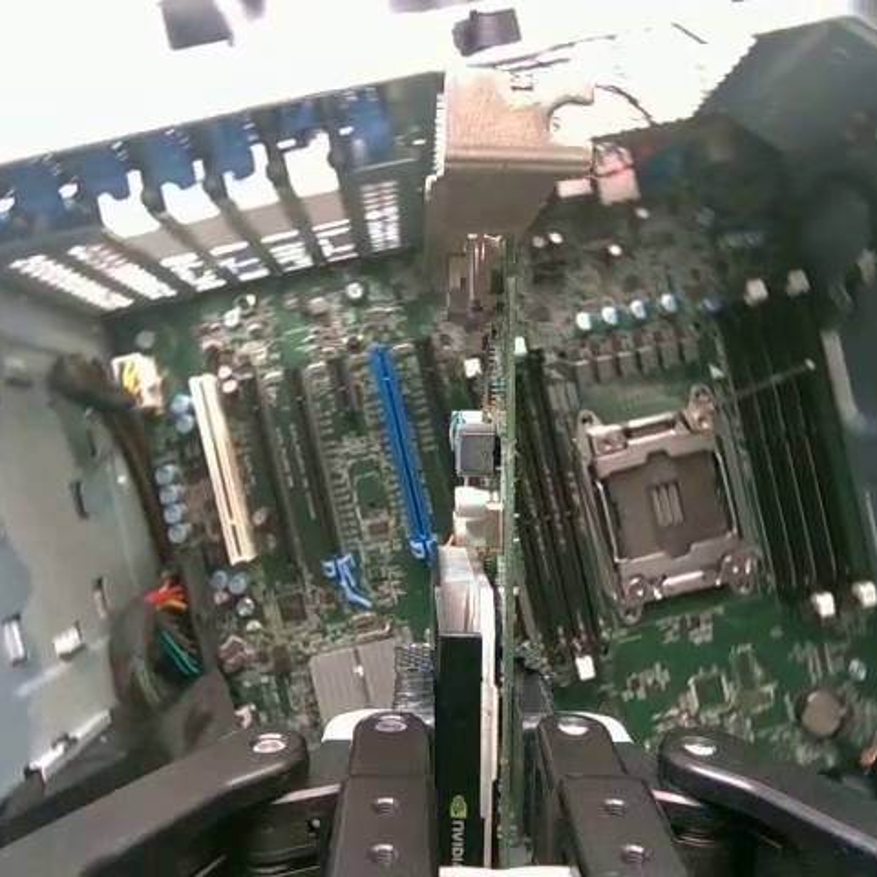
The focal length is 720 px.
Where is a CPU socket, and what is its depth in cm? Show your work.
Location: (658, 497)
Edge pixels: (639, 418), (687, 593)
Size in the image = sqrt((687 - 639)^2 + (593 - 418)^2) = 181 px
Physical size ≈ 8.5 cm
Depth = focal length * physical size / size in the image = 720 * 8.5 / 181 = 33.8 cm
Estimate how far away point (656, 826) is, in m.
0.08
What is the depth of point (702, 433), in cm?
33.7
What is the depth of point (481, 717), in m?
0.12
